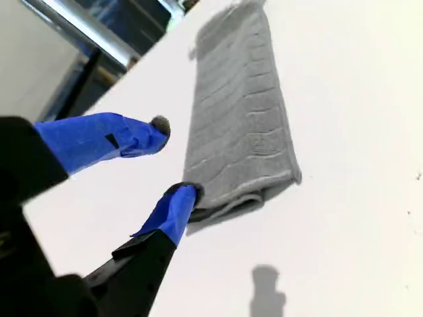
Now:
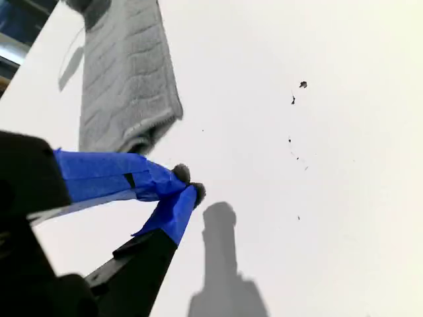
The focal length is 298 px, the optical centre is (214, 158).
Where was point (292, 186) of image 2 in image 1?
[396, 257]
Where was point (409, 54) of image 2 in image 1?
out of view
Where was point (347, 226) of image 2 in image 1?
out of view
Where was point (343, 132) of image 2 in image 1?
out of view
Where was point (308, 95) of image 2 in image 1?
out of view
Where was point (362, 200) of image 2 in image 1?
out of view
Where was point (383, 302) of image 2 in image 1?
out of view
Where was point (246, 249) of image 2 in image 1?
[340, 303]
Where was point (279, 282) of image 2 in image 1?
out of view
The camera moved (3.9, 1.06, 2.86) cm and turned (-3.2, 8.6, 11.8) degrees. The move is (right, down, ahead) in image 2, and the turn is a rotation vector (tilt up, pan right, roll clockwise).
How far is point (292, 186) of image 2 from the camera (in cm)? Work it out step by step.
Same point in image 1: (396, 257)
Lens distortion: small
Without the rotation = (396, 257) rotated by (3.2, -8.6, -11.8) degrees = (351, 201)
Shift in x = 351 - 292 = 59 px
Pixels from centre = 351 - 214 = 137 px
Depth = (focal length × move right - pixels from centre × move ahead) / shift = (298 × 3.9 - 137 × 2.86) / 59 = (1162.2 - 391.82) / 59 = 770.38 / 59 = 13.1 cm
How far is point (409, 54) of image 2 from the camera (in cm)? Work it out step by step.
Same point in image 1: out of view, so can't triangulate
Estimated depth ≈ 11.6 cm
